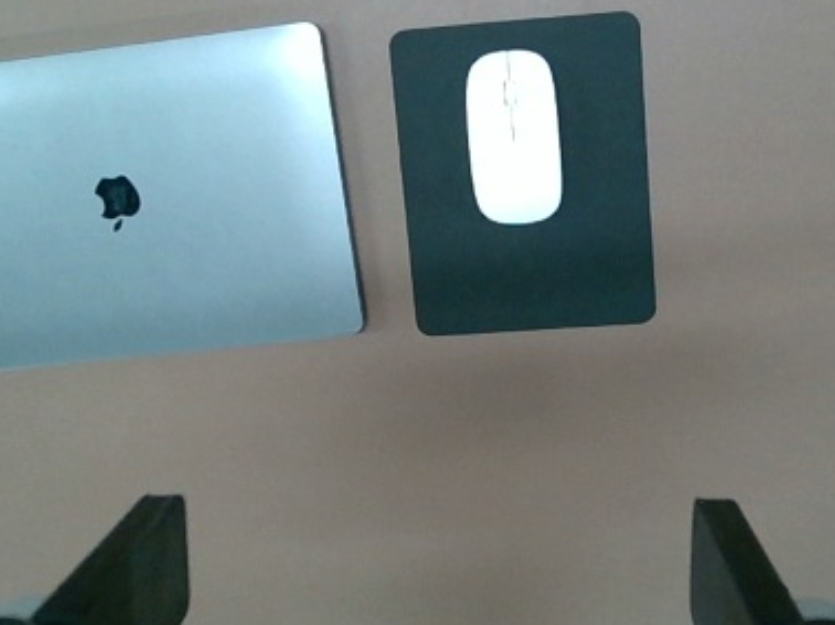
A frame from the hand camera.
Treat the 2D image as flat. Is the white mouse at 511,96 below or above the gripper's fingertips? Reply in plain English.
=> The white mouse at 511,96 appears above the gripper's fingertips in the 2D image.
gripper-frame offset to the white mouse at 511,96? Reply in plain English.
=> Looks like 20 mm to the right, 92 mm up and 407 mm forward.
